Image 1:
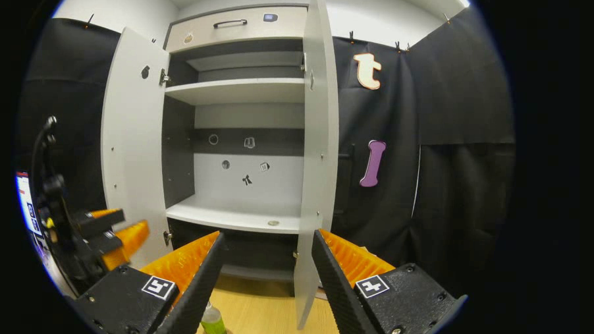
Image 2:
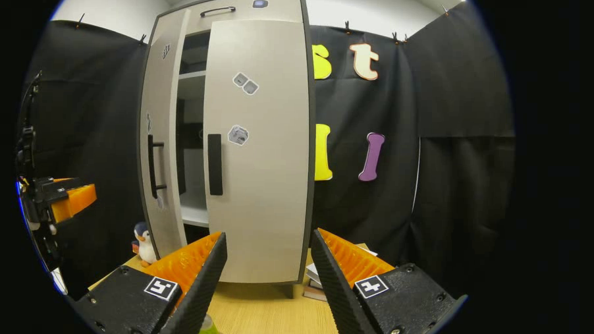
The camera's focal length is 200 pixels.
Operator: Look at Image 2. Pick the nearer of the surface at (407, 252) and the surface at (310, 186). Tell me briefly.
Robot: The surface at (310, 186), it seems.
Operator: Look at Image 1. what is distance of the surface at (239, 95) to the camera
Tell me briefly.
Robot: Depth: 25.4in.
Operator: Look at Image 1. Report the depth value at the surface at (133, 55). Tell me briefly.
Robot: About 12.0in from the camera.
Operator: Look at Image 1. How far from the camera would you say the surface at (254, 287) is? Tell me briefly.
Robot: About 24.4in.
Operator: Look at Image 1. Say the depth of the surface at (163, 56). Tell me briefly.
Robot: I'd estimate 18.2in.
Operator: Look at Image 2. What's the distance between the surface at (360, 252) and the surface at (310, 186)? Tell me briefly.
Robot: Estimated: 14.7in.
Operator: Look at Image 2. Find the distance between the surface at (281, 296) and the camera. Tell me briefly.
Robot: Its depth is about 21.6in.
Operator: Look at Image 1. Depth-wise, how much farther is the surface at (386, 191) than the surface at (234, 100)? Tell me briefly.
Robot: Approximately 14.9in.
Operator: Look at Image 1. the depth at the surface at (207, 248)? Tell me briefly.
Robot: Roughly 4.6in.
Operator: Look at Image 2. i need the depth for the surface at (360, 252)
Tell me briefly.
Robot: About 4.4in from the camera.
